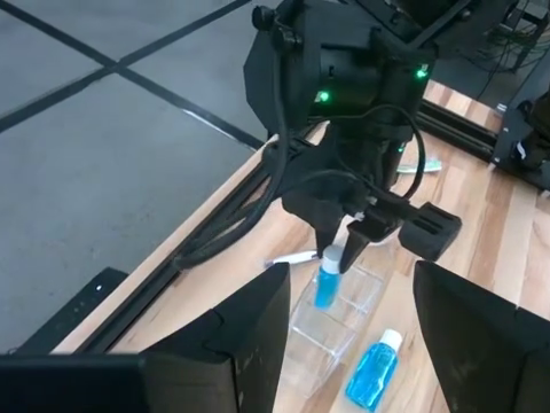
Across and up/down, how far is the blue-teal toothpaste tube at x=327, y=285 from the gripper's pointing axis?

left: 7 mm, then down: 148 mm

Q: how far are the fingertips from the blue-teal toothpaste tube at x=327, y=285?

280 mm

